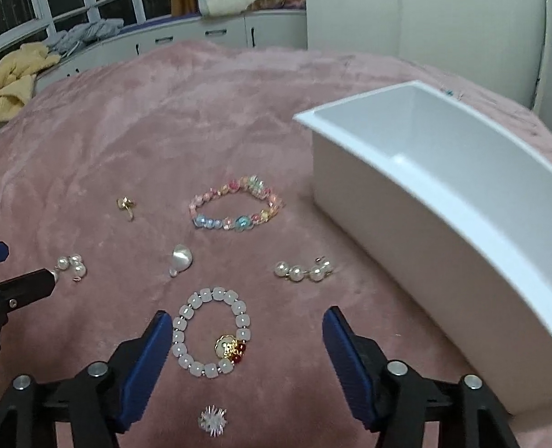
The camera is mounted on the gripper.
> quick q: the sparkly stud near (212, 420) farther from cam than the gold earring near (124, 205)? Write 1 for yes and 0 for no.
0
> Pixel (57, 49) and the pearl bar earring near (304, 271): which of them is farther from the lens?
pixel (57, 49)
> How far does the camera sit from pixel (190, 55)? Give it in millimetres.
Its depth is about 538 millimeters.
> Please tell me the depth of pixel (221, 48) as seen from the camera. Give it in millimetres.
Looks like 627 millimeters.
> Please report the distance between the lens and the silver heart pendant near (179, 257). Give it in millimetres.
Approximately 218 millimeters.
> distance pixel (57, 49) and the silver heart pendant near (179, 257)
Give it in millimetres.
2201 millimeters
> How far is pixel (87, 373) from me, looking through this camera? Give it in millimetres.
I'd say 59 millimeters.
